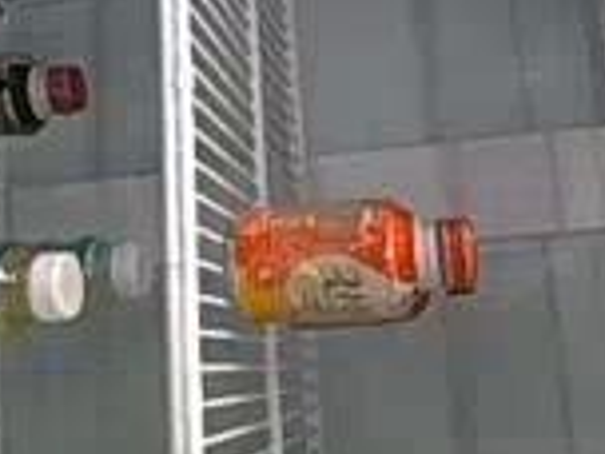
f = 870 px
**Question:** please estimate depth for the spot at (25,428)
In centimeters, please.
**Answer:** 78.1 centimeters.

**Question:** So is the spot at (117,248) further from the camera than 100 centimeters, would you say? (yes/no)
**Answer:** No.

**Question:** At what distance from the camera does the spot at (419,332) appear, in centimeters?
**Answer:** 74.6 centimeters.

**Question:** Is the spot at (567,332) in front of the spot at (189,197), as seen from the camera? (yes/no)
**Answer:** No.

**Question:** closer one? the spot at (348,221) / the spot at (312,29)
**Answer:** The spot at (348,221).

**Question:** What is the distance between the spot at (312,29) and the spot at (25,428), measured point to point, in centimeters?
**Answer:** 44.0 centimeters.

